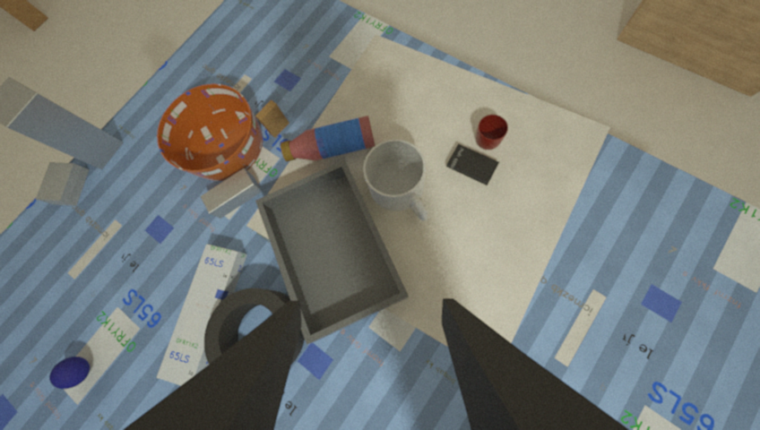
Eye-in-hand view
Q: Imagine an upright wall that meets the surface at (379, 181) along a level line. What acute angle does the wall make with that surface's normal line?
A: 0 degrees
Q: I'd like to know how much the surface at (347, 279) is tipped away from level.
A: 0 degrees
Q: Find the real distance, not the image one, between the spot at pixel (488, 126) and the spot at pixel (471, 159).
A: 6.5cm
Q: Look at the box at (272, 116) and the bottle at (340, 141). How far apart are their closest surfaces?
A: 3.3cm
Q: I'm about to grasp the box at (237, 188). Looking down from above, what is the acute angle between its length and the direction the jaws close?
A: 33 degrees
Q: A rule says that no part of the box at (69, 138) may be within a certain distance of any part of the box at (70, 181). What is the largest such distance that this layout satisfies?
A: 1.1cm
